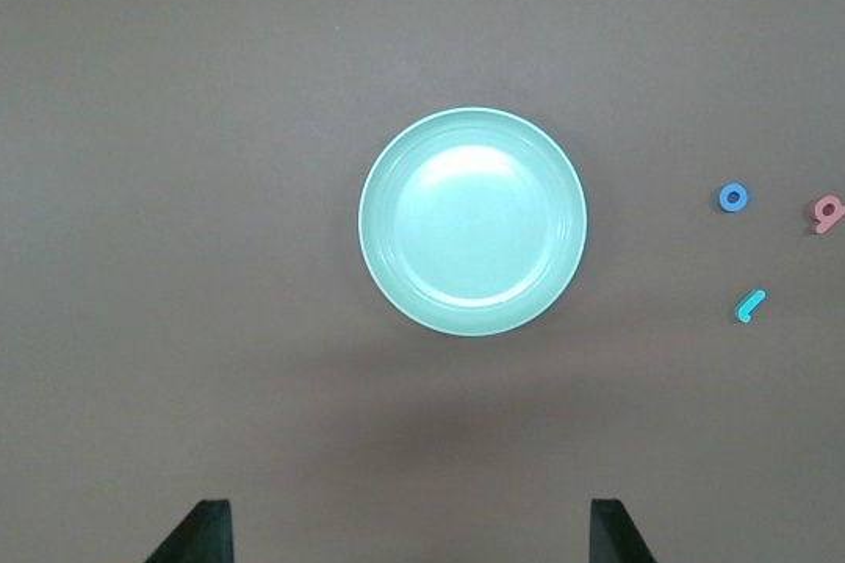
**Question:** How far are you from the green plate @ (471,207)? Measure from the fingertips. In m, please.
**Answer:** 0.403 m

